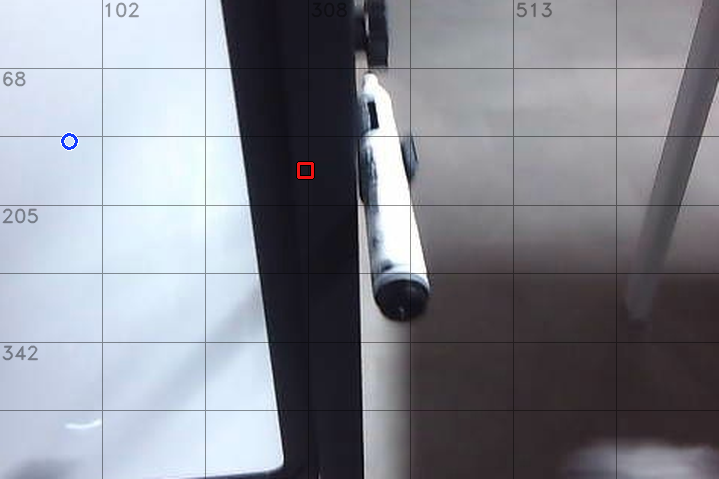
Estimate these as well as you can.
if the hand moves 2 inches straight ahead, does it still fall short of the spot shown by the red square Yes.
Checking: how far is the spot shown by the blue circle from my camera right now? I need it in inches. Approximately 9.0 inches.
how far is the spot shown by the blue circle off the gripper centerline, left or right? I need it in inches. Left 4.0 inches.
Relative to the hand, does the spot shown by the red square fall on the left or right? Left.
